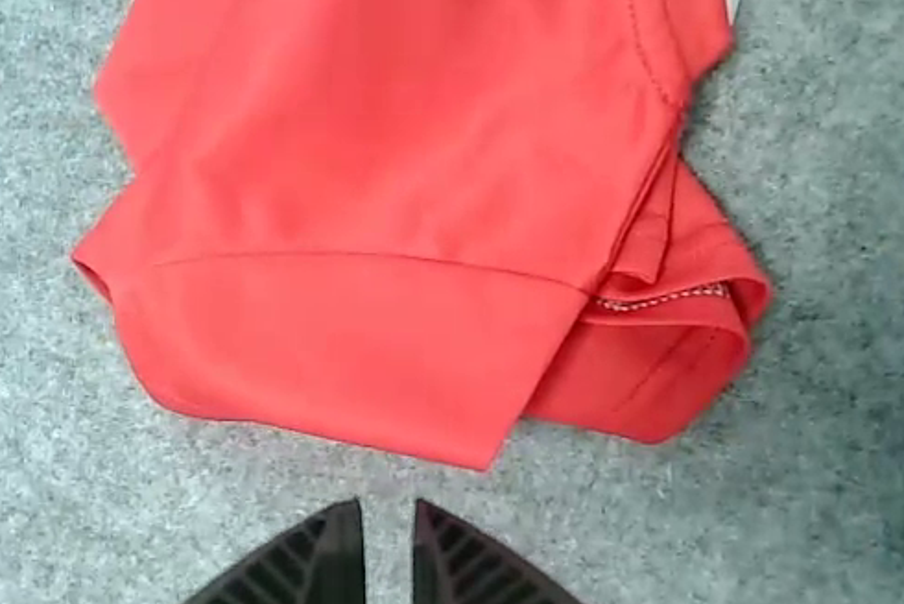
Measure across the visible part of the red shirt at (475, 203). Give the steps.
True size ≈ 17.0 cm
Edge pixels: (113, 203), (716, 203)
Size in the image = 716 − 113 = 603 px
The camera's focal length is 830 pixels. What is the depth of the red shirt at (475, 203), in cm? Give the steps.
Distance from the camera = focal length × true size ÷ size in the image = 830 × 17.0 ÷ 603 = 23.4 cm
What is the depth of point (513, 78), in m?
0.217
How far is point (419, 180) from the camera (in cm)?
22.7
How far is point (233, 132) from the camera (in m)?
0.222
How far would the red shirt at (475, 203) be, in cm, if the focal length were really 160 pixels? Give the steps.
Distance from the camera = focal length × true size ÷ size in the image = 160 × 17.0 ÷ 603 = 4.5 cm
